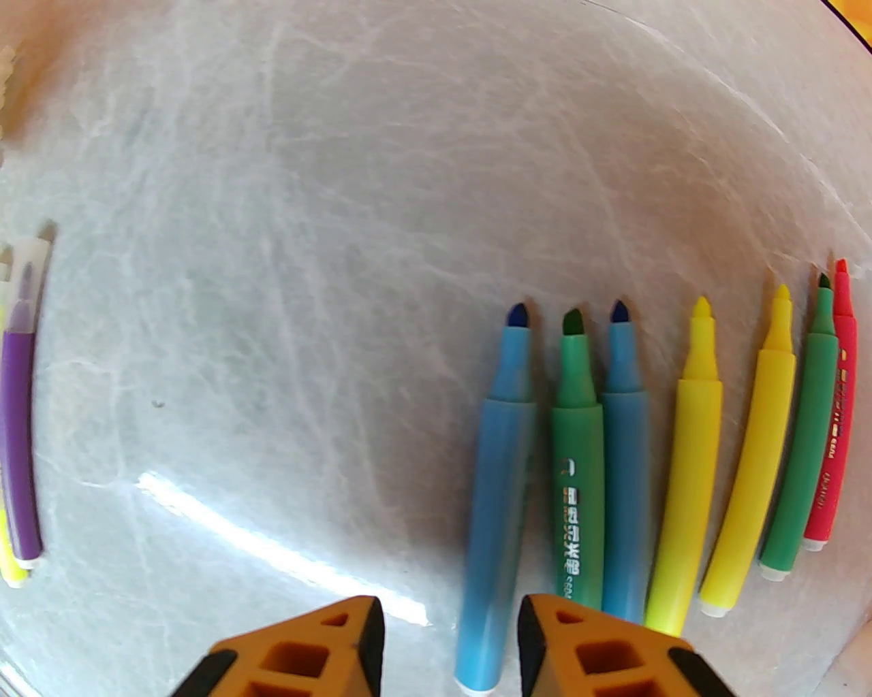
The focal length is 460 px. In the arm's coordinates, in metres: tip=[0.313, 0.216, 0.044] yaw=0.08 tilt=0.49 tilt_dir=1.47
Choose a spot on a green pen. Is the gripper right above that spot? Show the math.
Green pen: at (576, 417)
Spot straight below the gripper: (436, 541)
Error right in the picture: about 0.036 m
Error up in the picture: about 0.037 m
Picture right, in the arm's axes = (cos(yaw), sin(yaw)) = (cos(0.08), sin(0.08)) = (0.997, 0.080)
Picture up, in the arm's axes = (-sin(yaw), cos(yaw)) = (-0.080, 0.997)
Move = error right * picture right + error up * picture up = 0.036 * (0.997, 0.080) + 0.037 * (-0.080, 0.997) = (0.033, 0.040) m
Goal = tip + move = (0.313, 0.216) + (0.033, 0.040) = (0.346, 0.256) m
Length of the move = sqrt(0.033^2 + 0.040^2) = 0.052 m
Lined up (within 0.02 m)? 0.052 >= 0.02, so no
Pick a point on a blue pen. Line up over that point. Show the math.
Blue pen: at (507, 427)
Spot straight below the gripper: (436, 541)
Error right in the picture: about 0.018 m
Error up in the picture: about 0.036 m
Picture right, in the arm's axes = (cos(yaw), sin(yaw)) = (cos(0.08), sin(0.08)) = (0.997, 0.080)
Picture up, in the arm's axes = (-sin(yaw), cos(yaw)) = (-0.080, 0.997)
Move = error right * picture right + error up * picture up = 0.018 * (0.997, 0.080) + 0.036 * (-0.080, 0.997) = (0.015, 0.037) m
Goal = tip + move = (0.313, 0.216) + (0.015, 0.037) = (0.328, 0.253) m
Length of the move = sqrt(0.015^2 + 0.037^2) = 0.040 m
Already lined up (within 0.02 m)? 0.040 >= 0.02, so no
